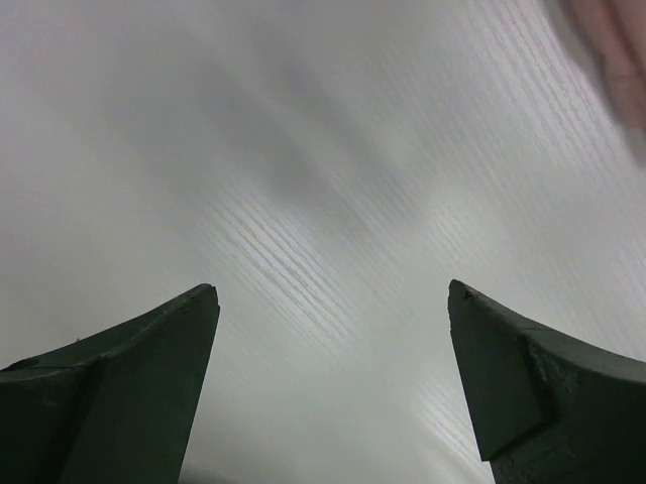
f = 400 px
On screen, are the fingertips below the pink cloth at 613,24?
Yes.
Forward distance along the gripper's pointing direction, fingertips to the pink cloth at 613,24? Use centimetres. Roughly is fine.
About 8 cm along the axis.
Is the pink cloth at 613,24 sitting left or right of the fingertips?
Right, judging by the image.
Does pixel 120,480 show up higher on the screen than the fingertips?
No.
